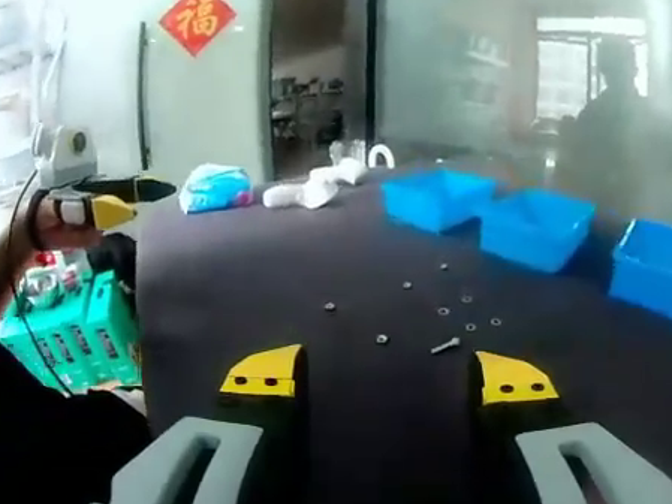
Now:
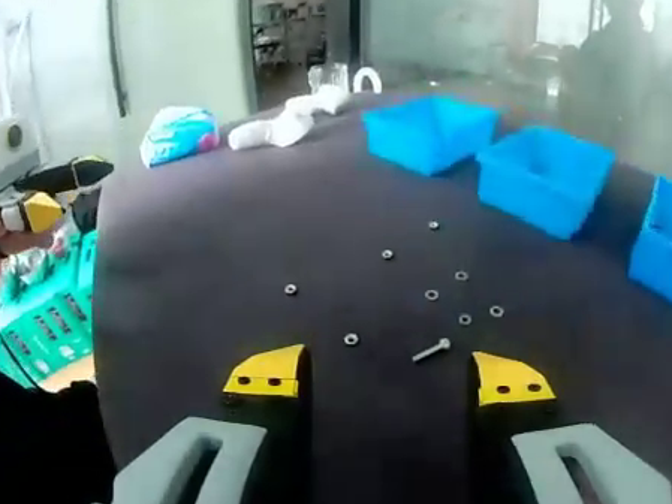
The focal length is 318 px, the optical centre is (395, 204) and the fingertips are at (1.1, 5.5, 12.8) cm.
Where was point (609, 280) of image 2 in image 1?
[592, 300]
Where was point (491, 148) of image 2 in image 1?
[490, 205]
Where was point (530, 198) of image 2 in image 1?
[523, 243]
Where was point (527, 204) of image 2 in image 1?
[520, 248]
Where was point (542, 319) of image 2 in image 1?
[536, 330]
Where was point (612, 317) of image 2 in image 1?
[594, 325]
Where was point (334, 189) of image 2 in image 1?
[358, 241]
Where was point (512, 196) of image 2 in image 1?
[508, 243]
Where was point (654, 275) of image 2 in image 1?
[631, 291]
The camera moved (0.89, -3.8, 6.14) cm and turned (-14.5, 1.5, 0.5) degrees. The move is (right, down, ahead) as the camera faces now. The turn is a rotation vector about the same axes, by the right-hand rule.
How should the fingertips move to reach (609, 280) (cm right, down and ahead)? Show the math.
Match in image 1: (592, 300)
Lens distortion: too large to triangulate
Depth by eye ≈ 21.7 cm
Right of the camera ≈ 18.0 cm
Down from the camera ≈ 6.4 cm
Offset = (right, down, depth) − fingertips = (18.0, 6.4, 21.7) − (1.1, 5.5, 12.8) = (16.9, 0.9, 8.9) cm
Is that point where the fingertips would close? no
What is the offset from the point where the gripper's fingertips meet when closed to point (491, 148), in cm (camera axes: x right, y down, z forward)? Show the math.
Match in image 1: (490, 205)
Lens distortion: too large to triangulate
Depth by eye ≈ 31.7 cm
Right of the camera ≈ 10.0 cm
Down from the camera ≈ -5.8 cm
Offset = (right, down, depth) − fingertips = (10.0, -5.8, 31.7) − (1.1, 5.5, 12.8) = (8.9, -11.3, 18.9) cm
Is that point where the fingertips would close? no
